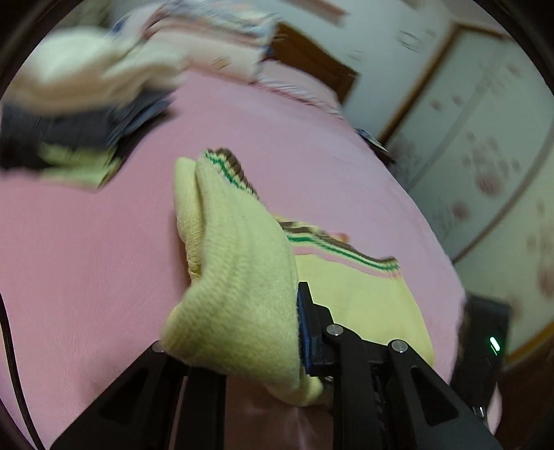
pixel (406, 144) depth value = 1513 millimeters
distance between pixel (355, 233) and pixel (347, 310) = 170 millimeters
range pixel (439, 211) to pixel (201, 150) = 1434 millimeters
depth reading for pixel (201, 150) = 315 millimeters
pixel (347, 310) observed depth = 202 millimeters
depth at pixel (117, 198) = 186 millimeters
